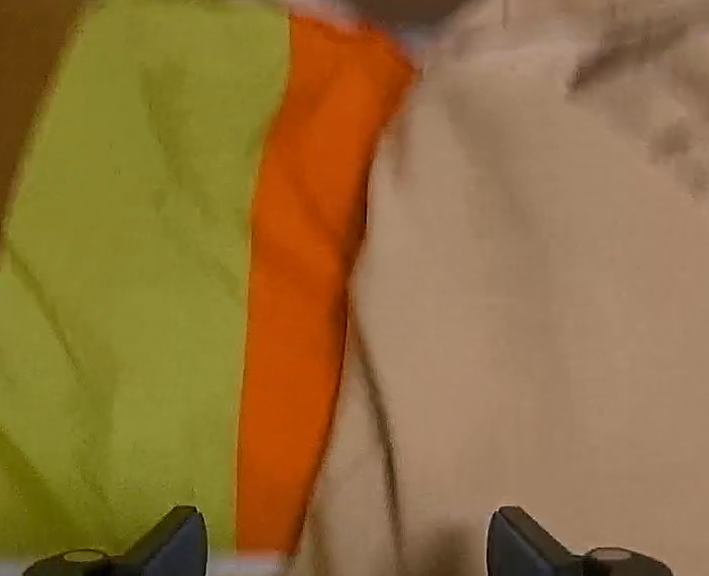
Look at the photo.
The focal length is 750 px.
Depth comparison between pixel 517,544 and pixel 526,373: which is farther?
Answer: It's pixel 526,373.
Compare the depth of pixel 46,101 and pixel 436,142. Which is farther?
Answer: I think pixel 436,142.
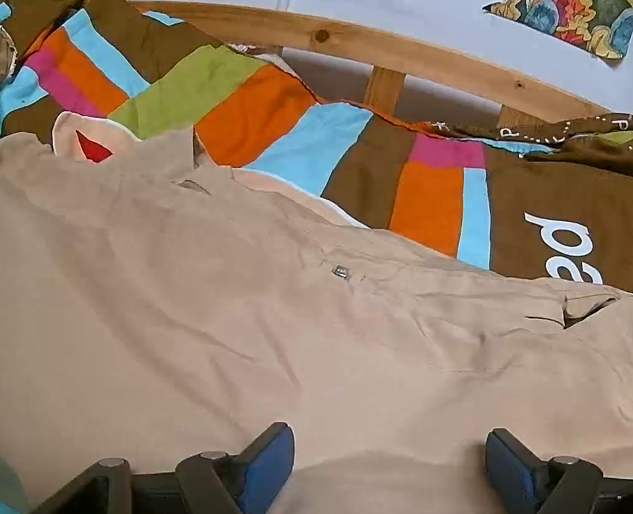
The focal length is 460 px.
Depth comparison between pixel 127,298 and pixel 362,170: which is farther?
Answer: It's pixel 362,170.
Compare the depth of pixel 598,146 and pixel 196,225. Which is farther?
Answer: I think pixel 598,146.
